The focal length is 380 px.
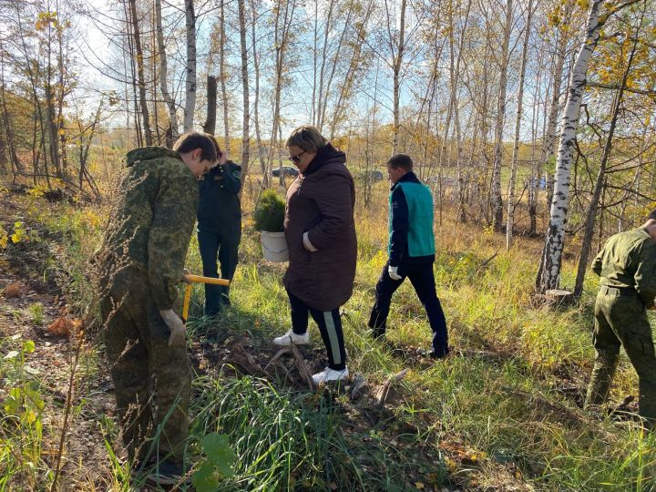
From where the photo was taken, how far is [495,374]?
329cm

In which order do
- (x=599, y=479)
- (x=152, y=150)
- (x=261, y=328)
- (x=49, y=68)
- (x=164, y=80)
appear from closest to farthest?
(x=152, y=150) < (x=599, y=479) < (x=261, y=328) < (x=164, y=80) < (x=49, y=68)

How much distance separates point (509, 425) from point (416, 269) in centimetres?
147

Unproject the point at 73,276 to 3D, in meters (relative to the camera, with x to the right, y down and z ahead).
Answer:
(-2.69, 0.32, 4.02)

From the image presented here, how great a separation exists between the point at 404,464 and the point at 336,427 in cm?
44

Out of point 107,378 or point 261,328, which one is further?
point 261,328

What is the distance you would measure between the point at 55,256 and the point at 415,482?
5.05 metres

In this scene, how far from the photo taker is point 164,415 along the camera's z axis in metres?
1.92

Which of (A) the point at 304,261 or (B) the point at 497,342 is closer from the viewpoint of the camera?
(A) the point at 304,261

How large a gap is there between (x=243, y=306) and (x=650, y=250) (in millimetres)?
3635

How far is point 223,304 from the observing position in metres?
4.00

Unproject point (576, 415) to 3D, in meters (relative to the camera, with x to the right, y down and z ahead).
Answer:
(1.88, 1.28, 2.87)

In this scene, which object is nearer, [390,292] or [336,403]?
[336,403]

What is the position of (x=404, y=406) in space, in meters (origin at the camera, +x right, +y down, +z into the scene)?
(0.55, 1.16, 2.73)

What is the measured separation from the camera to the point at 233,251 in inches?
156

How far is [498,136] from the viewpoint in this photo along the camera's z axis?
9.75 meters

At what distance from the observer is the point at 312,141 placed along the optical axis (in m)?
2.63

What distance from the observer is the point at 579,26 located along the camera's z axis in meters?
8.01

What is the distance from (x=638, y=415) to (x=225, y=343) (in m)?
3.34

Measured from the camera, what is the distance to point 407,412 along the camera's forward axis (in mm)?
2730

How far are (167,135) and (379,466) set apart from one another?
18.5ft

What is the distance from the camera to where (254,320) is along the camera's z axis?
12.7ft

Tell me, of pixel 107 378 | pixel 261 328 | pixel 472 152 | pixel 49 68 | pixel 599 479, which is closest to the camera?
pixel 599 479
